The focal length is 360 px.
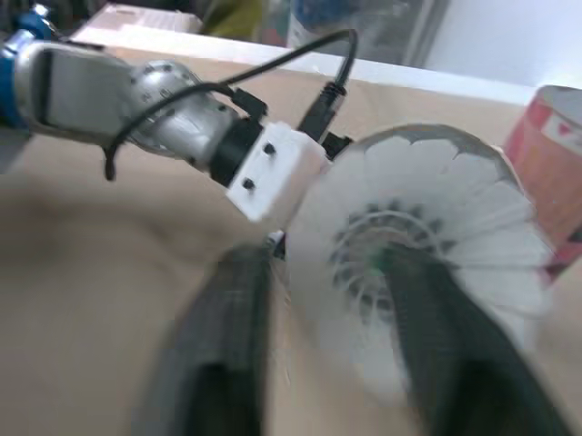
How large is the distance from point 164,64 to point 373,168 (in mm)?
184

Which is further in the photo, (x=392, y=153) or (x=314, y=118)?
(x=314, y=118)

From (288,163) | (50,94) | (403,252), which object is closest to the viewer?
(403,252)

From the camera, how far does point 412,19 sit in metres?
0.925

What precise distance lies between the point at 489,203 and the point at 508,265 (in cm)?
1.9

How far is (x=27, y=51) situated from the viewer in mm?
216

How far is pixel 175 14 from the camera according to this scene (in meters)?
0.862

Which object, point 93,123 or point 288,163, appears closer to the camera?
point 288,163

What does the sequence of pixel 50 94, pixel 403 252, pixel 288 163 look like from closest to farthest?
1. pixel 403 252
2. pixel 288 163
3. pixel 50 94

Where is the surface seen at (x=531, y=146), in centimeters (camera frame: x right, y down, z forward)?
(12.0, -3.8, 17.6)

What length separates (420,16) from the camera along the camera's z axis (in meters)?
0.918

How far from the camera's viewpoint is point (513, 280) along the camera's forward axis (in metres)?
0.097

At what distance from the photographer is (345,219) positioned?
11.1cm

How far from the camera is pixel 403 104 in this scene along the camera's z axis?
0.534 metres

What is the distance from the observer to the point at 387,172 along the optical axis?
11.0cm

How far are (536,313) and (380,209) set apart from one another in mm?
51

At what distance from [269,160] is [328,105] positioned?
5.2cm

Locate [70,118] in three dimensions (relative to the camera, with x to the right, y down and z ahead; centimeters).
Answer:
(-14.6, -6.8, 23.0)

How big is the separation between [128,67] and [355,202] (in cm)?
19.8

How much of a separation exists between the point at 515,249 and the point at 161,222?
0.243 m

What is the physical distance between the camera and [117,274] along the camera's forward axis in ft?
0.782

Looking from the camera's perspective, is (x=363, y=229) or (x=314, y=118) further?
(x=314, y=118)

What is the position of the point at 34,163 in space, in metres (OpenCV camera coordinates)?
(-0.225, -0.050, 0.305)
